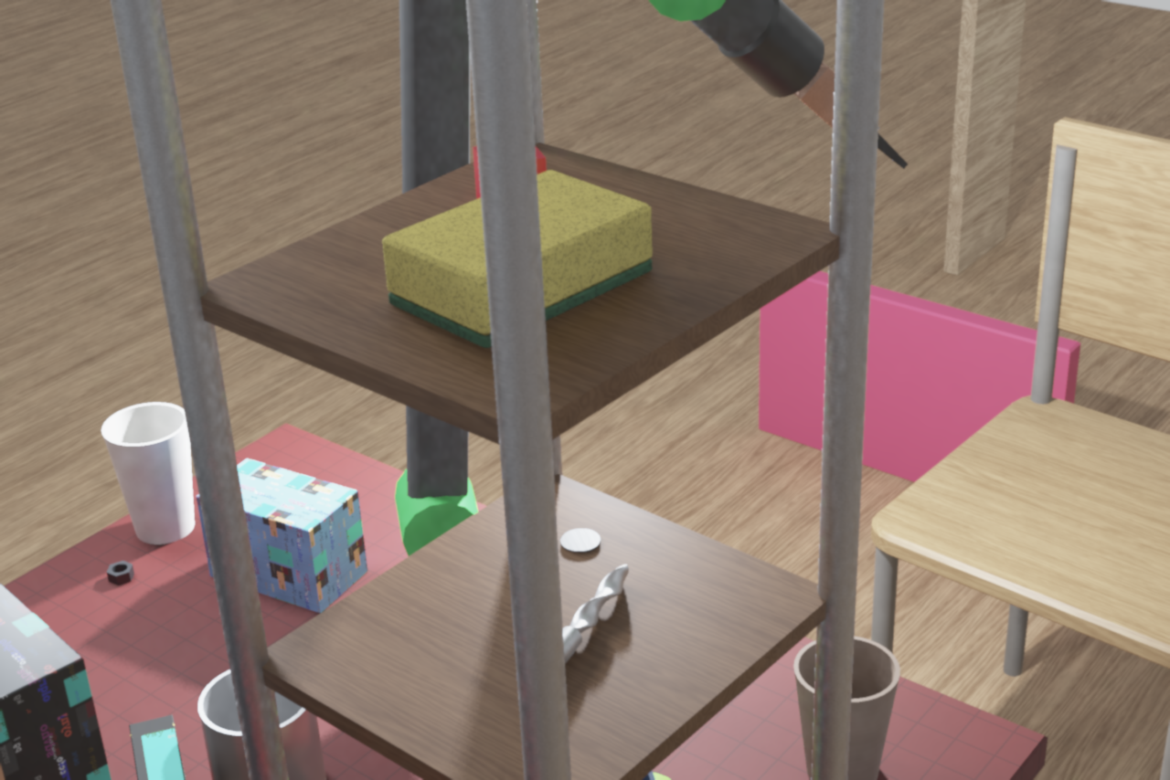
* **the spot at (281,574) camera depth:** 1.39 m
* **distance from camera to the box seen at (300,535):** 1.35 m
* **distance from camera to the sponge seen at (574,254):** 0.79 m
